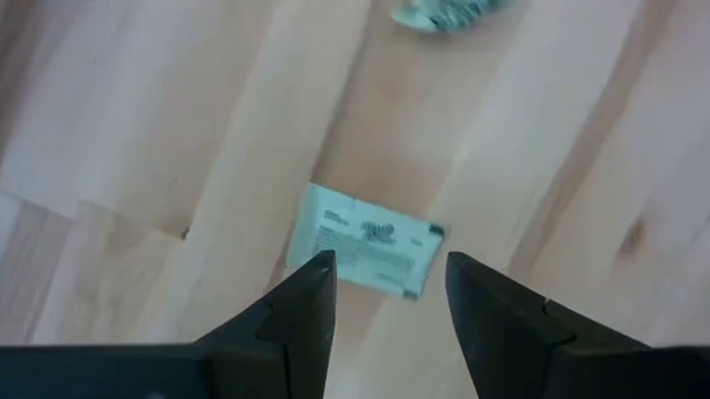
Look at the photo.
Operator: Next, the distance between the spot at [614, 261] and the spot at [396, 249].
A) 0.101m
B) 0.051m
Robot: A
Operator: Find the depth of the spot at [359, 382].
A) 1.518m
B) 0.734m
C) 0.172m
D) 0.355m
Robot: C
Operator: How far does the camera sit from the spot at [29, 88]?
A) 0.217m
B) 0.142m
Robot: B
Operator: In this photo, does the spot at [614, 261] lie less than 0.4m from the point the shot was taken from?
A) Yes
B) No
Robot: A
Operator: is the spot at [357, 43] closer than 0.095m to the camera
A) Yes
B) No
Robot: B
